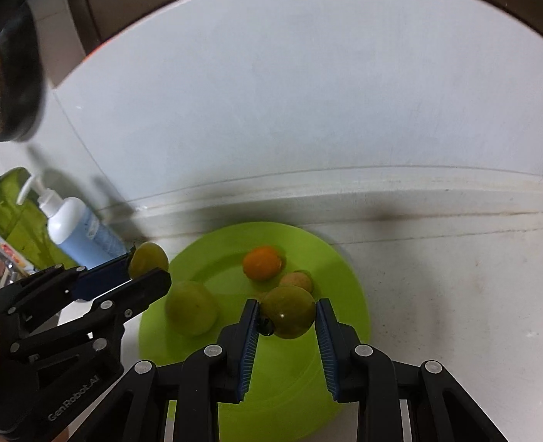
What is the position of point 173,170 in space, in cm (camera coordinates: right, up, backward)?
(-10.6, 5.6, -23.8)

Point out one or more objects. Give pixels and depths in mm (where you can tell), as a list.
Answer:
- green dish-soap bottle (10, 208)
- plate (342, 262): 204 mm
- green fruit (191, 308): 181 mm

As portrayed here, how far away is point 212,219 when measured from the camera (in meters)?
0.273

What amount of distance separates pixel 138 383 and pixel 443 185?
0.287m

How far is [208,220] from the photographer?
276mm

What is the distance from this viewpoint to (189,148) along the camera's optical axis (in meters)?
0.216

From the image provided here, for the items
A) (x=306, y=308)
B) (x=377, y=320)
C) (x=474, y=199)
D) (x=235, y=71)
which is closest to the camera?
(x=306, y=308)

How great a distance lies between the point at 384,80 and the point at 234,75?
117mm

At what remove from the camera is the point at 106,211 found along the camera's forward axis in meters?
0.293

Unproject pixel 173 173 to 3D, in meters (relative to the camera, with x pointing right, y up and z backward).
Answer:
(-0.107, 0.053, -0.242)

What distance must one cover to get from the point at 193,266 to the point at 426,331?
242mm

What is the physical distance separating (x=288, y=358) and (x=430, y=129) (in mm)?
240

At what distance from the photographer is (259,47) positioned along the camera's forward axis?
0.461ft

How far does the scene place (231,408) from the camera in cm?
15.0

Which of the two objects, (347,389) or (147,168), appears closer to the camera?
(347,389)

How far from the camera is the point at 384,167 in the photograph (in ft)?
0.704

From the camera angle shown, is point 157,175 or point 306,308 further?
point 157,175

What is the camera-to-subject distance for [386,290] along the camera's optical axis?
0.647 feet
